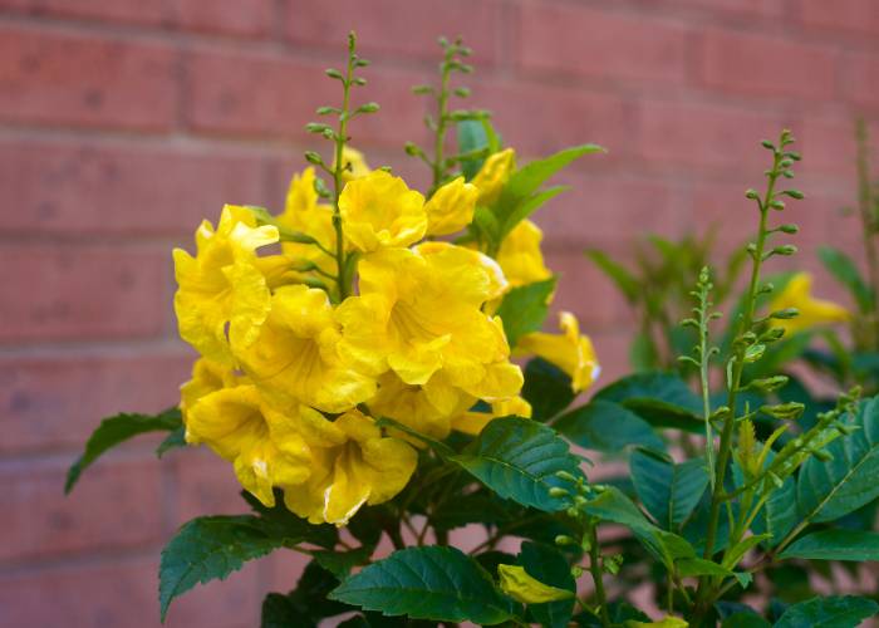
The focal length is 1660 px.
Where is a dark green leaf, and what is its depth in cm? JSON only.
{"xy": [520, 461], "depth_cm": 51.8}
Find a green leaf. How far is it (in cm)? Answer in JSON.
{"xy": [216, 550], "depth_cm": 52.4}
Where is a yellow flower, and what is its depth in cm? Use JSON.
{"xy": [428, 322], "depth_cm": 52.1}
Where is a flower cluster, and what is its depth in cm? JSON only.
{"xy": [359, 341], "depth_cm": 50.5}
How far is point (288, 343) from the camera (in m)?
0.52
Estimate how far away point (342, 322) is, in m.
0.51
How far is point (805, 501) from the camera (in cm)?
53.6
